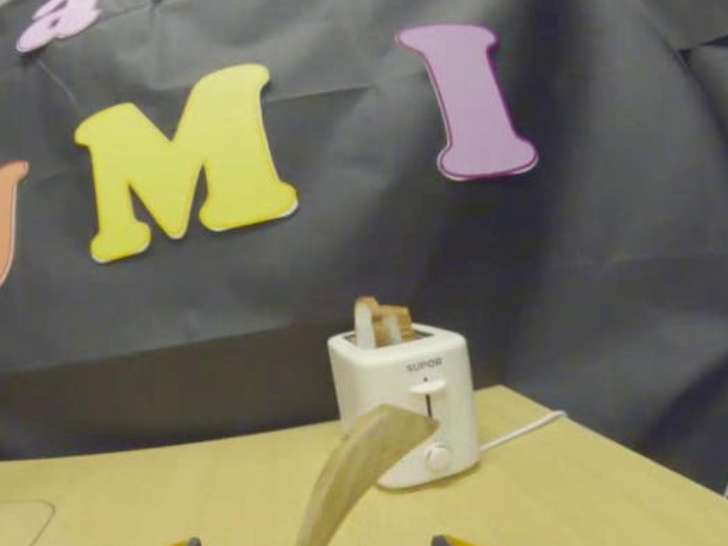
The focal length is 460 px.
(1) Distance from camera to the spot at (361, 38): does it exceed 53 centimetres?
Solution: Yes.
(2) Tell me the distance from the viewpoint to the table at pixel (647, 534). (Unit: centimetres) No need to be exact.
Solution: The depth is 27 centimetres.
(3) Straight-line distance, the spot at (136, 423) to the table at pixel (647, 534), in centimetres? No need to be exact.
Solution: Straight line: 72 centimetres.
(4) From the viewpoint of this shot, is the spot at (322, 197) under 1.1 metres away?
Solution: Yes.
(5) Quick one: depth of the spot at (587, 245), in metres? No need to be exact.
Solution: About 0.66 metres.
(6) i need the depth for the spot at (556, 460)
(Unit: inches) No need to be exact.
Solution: Its depth is about 17 inches.
